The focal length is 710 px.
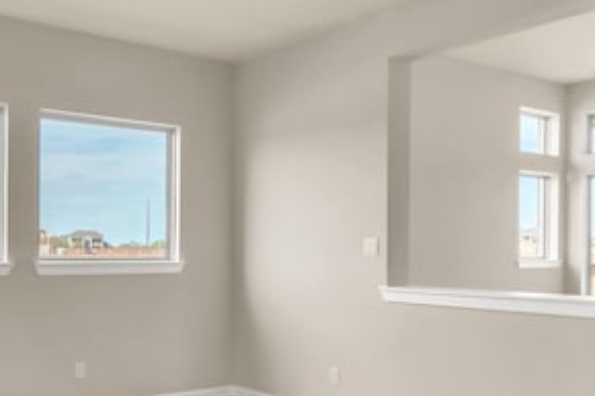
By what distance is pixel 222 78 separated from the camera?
5960mm

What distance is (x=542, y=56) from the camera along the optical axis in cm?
686

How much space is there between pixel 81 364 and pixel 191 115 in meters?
2.12

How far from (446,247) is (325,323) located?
7.11 ft

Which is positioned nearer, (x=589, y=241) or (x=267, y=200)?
(x=267, y=200)

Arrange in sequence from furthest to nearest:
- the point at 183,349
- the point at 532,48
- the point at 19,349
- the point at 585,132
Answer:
the point at 585,132 > the point at 532,48 > the point at 183,349 > the point at 19,349

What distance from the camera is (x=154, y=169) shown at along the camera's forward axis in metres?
5.62

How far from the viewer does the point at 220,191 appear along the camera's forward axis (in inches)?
232

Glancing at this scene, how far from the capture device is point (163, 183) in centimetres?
567

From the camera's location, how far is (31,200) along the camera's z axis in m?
4.80

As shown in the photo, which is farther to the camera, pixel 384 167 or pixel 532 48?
pixel 532 48

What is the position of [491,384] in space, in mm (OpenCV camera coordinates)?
(1071, 1045, 4005)

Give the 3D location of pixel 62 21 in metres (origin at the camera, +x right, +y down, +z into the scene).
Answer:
(-1.61, -1.19, 4.86)

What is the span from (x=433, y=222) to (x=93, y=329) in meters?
3.31

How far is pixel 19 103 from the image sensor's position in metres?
4.77

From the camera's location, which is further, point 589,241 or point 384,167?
point 589,241

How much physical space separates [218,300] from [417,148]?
233 cm

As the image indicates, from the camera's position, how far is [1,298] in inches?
182

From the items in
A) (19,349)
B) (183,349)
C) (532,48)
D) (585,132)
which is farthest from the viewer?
(585,132)

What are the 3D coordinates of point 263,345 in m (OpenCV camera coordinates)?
(-0.27, 1.17, 5.57)

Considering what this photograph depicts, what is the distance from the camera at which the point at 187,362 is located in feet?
18.3

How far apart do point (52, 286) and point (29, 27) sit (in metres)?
1.78

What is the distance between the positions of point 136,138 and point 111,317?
1394 millimetres
